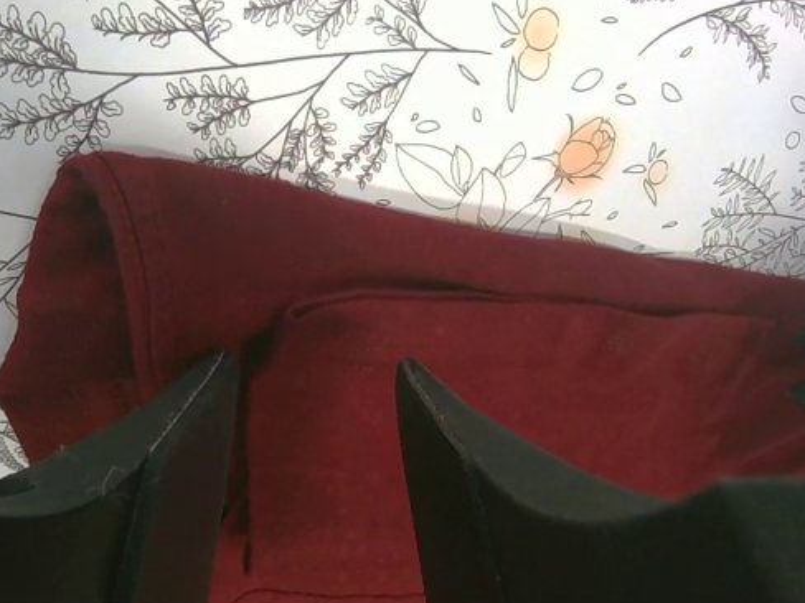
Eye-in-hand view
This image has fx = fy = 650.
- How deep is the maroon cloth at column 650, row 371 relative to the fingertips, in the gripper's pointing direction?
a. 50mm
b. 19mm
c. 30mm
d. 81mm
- c
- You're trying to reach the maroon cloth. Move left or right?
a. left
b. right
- b
